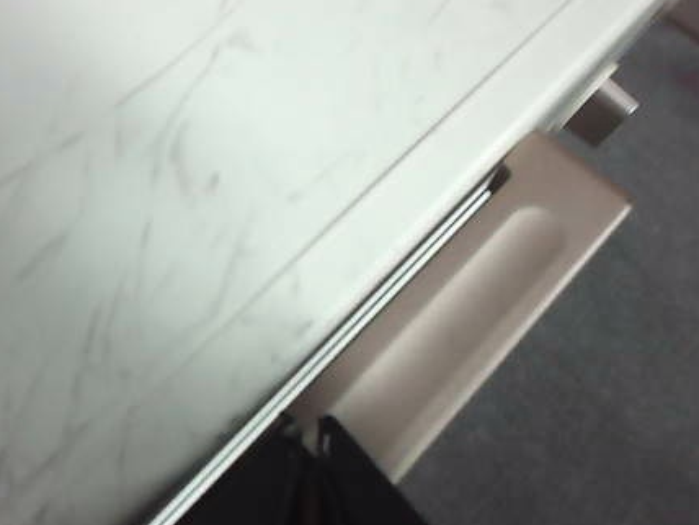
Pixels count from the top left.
- Can you tell how far the surface at (495,152) is from the camera (m)? A rough figure will do.
- 0.14 metres
- Not the pixel distance, the real one: how far is the surface at (15,396) from the surface at (449,72) (m)? A rough figure will do.
- 0.09 metres
- Estimate the distance between the camera and the surface at (495,354). (in m) A rough figure will do.
- 0.14 metres
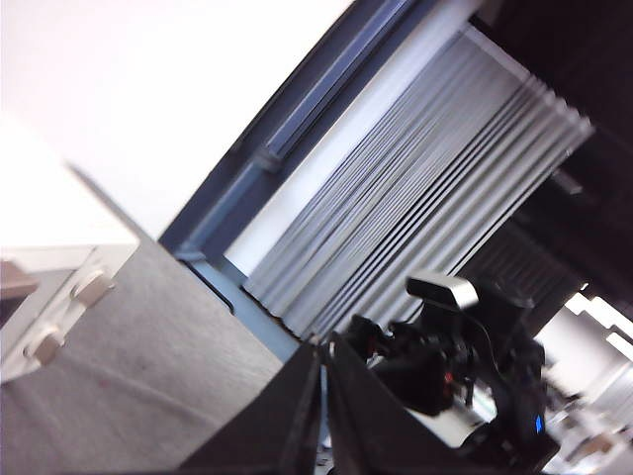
- Can you tell how far the surface at (217,325) is from the camera (m)? A rough figure will do.
- 0.94 metres
- Not the pixel distance, the real one: how far is the surface at (401,450) from the surface at (200,329) (m)? A rough figure will do.
- 0.85 metres
- Estimate the distance between the camera and the surface at (401,450). (in m) A rough figure will do.
- 0.07 metres
